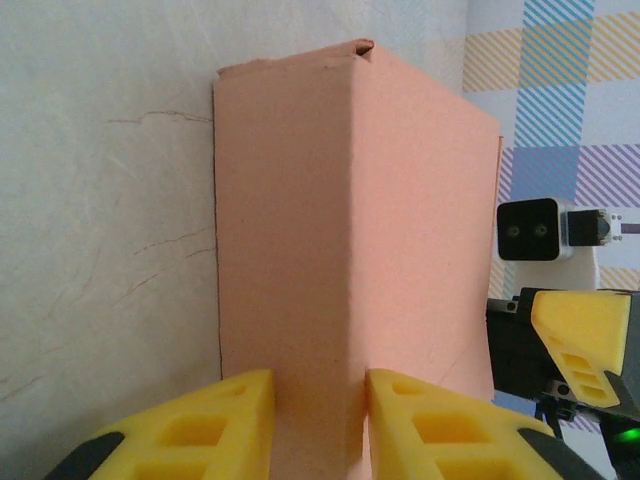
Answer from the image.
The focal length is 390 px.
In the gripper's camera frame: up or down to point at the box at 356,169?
up
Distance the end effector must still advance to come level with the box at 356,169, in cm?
0.7 cm
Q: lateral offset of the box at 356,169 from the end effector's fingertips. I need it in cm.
0.7 cm to the right
